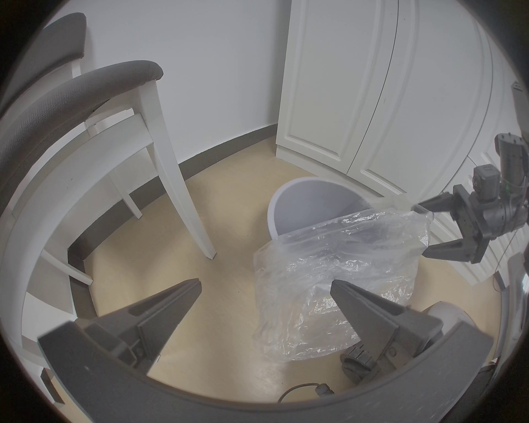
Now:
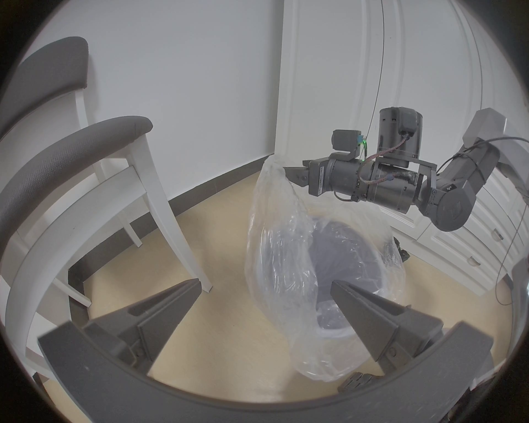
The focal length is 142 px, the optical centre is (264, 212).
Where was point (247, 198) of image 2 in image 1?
[249, 167]
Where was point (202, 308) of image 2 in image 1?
[206, 275]
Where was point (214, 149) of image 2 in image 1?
[216, 116]
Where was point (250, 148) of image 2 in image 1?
[252, 117]
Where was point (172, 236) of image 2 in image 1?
[178, 194]
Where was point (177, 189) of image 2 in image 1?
[177, 157]
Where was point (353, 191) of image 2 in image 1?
moved
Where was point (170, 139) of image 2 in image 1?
[170, 105]
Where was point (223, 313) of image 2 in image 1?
[228, 279]
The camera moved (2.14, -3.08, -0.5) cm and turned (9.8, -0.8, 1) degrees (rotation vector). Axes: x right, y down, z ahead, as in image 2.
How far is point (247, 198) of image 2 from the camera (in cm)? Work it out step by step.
In image 1: (249, 167)
Lens distortion: small
Corrected for the turn = (249, 167) rotated by (-9.8, 0.8, -1) degrees = (251, 193)
Shift in y = 193 - 198 = -5 px, too small to triangulate
Depth: about 75.8 cm
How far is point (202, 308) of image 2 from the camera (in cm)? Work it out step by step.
In image 1: (206, 275)
Lens distortion: too large to triangulate
Depth: about 33.6 cm
